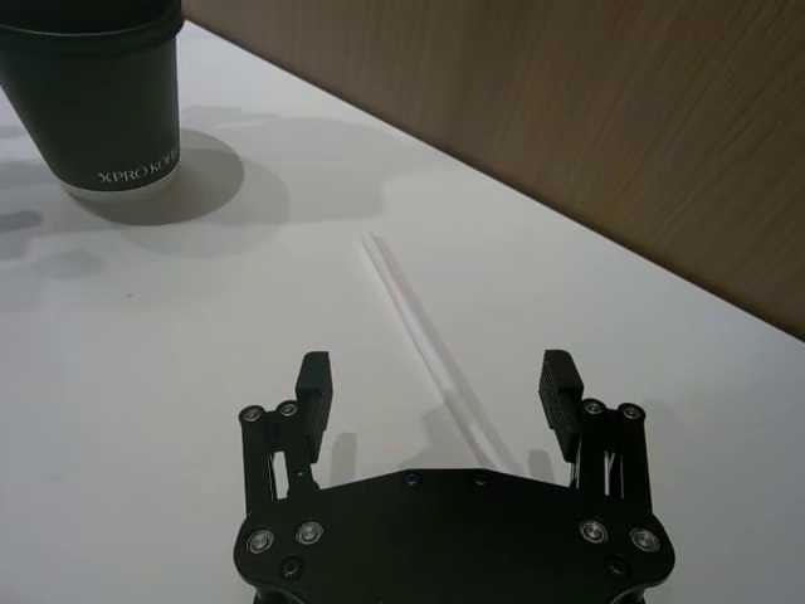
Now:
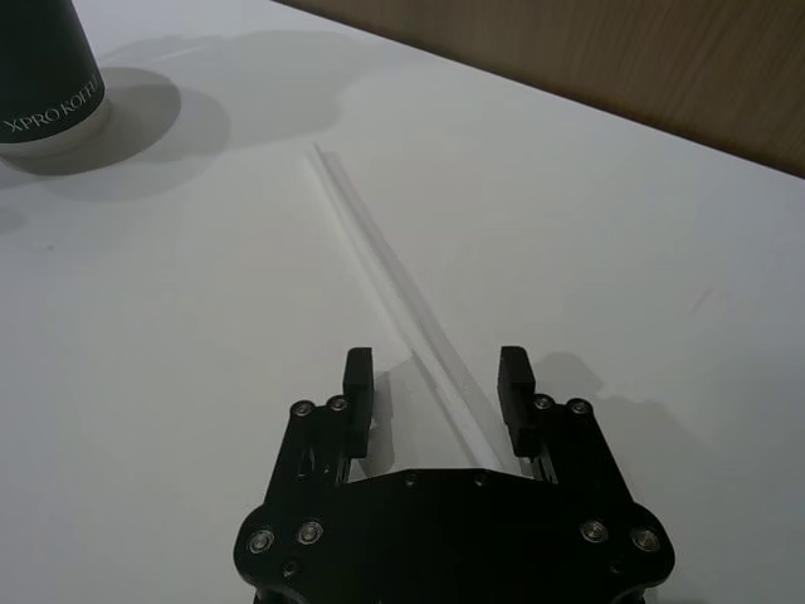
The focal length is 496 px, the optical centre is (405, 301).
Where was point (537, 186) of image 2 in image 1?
[549, 291]
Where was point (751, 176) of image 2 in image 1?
[712, 304]
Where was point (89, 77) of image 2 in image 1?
[175, 143]
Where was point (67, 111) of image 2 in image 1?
[153, 170]
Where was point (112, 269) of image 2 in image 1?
[187, 321]
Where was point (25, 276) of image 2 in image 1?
[105, 317]
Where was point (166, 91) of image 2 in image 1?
[229, 158]
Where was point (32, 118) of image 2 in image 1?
[123, 173]
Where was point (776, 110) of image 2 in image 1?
[733, 257]
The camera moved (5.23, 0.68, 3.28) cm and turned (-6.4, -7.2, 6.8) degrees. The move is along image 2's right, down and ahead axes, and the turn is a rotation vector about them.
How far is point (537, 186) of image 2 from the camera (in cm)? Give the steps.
In image 1: (549, 291)
Lens distortion: small
Without the rotation = (549, 291) rotated by (6.4, 7.2, -6.8) degrees = (616, 212)
Parallax in x = 616 - 537 = 79 px
Pixels from centre = 616 - 405 = 211 px
Depth = (focal length × move right - pixels from centre × move ahead) / parallax = (496 × 5.23 - 211 × 3.28) / 79 = (2594.08 - 692.08) / 79 = 1902 / 79 = 24.1 cm
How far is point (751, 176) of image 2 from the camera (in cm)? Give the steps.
In image 1: (712, 304)
Lens distortion: small
Without the rotation = (712, 304) rotated by (6.4, 7.2, -6.8) degrees = (804, 202)
Parallax in x = 804 - 751 = 53 px
Pixels from centre = 804 - 405 = 399 px
Depth = (focal length × move right - pixels from centre × move ahead) / parallax = (496 × 5.23 - 399 × 3.28) / 53 = (2594.08 - 1308.72) / 53 = 1285.36 / 53 = 24.3 cm
